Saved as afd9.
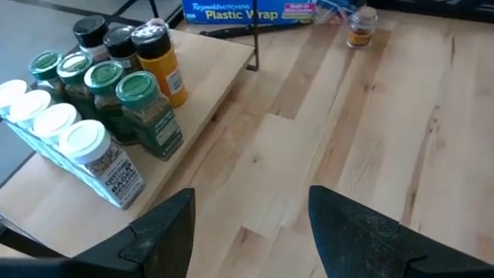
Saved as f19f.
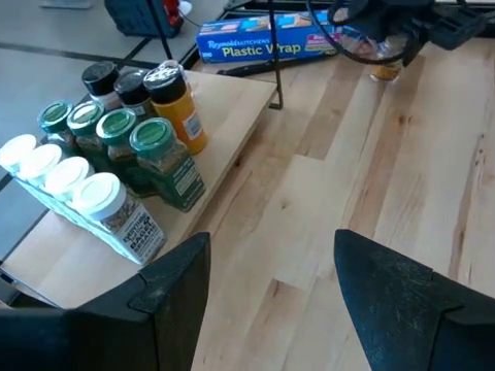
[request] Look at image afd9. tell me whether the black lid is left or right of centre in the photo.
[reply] Left.
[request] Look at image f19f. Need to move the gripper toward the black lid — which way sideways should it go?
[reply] Left.
